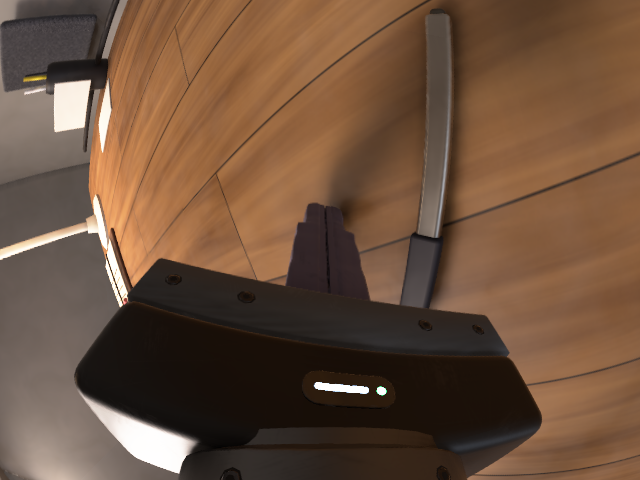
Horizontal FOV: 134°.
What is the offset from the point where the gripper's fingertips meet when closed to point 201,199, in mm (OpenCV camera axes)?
(-136, -34, 107)

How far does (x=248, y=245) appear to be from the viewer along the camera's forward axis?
25.6 cm

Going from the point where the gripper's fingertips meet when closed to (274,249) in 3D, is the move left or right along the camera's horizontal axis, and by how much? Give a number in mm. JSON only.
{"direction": "left", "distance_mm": 40}

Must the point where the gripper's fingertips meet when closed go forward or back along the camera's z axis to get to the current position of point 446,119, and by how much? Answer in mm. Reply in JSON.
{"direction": "back", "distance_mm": 69}

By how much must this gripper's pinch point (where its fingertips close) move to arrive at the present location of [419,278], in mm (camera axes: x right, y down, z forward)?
(55, 34, -39)

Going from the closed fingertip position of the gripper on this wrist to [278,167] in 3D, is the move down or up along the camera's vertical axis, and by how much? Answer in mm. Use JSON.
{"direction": "up", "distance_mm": 43}

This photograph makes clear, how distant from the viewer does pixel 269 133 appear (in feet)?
0.664

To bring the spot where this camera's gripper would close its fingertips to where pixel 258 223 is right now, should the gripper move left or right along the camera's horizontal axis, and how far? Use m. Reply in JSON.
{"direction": "left", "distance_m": 0.055}

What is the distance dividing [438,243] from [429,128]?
2.35 inches

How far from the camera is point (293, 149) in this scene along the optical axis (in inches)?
7.57

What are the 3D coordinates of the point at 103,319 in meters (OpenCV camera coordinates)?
(-1.941, 0.713, 1.855)

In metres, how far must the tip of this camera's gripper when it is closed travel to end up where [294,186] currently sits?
0.037

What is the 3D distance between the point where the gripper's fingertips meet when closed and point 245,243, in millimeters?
104

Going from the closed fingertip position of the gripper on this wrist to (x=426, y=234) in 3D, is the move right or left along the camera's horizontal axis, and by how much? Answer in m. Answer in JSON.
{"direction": "right", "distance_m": 0.056}

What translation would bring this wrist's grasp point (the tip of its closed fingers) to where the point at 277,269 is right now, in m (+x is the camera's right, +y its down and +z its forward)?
(-0.038, 0.039, 0.053)

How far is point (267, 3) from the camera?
16.6cm

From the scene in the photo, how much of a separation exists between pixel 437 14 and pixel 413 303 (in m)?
0.163

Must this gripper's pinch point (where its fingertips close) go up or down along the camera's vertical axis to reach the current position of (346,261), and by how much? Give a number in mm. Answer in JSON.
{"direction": "down", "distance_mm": 22}

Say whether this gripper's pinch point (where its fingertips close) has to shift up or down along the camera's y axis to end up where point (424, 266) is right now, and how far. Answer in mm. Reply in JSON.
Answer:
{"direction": "down", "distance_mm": 27}
